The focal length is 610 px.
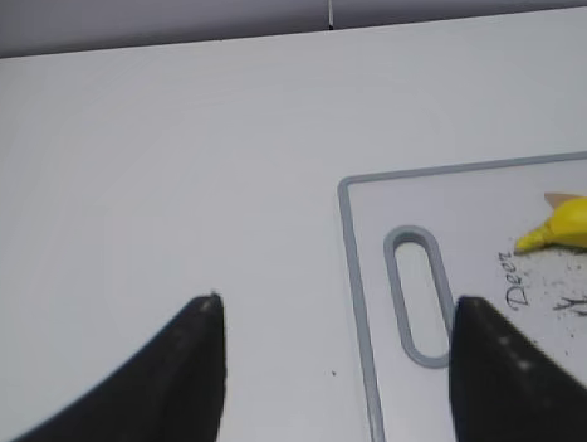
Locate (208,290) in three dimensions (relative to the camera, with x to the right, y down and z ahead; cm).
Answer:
(-6.3, 5.1, 46.5)

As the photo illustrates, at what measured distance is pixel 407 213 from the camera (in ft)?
1.58

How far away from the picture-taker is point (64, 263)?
0.50 meters

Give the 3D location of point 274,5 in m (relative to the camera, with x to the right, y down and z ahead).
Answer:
(-0.021, -0.237, 0.670)

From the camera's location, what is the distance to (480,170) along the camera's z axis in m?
0.50

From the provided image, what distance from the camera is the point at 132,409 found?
0.08m

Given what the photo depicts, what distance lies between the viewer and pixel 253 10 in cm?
67.4

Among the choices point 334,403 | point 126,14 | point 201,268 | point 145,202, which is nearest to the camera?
point 334,403

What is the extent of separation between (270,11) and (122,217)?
0.30 metres

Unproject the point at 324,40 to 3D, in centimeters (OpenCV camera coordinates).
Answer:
(3.3, -19.2, 64.5)

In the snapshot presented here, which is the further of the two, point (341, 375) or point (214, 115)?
point (214, 115)

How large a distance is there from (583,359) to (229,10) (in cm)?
49.7

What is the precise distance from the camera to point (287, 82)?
23.95 inches

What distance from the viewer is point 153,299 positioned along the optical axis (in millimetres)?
466

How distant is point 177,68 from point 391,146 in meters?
0.26

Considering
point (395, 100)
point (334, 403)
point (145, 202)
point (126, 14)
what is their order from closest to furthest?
point (334, 403)
point (145, 202)
point (395, 100)
point (126, 14)

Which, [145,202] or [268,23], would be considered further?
[268,23]

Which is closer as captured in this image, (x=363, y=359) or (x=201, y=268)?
(x=363, y=359)

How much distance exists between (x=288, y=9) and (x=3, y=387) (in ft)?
1.50

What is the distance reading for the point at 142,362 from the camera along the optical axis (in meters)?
0.09

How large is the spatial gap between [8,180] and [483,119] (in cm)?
42.8

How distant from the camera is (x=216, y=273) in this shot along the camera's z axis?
473mm

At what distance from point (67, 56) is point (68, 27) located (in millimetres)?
33
